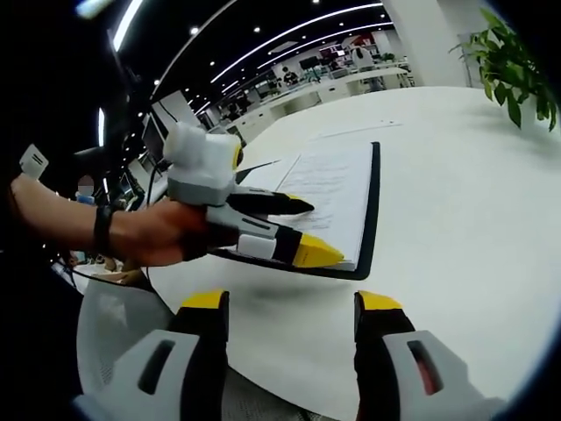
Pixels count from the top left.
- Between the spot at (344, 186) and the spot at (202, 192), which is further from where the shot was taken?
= spot at (344, 186)
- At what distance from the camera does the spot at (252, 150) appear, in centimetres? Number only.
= 78
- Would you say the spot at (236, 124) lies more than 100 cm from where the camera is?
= Yes
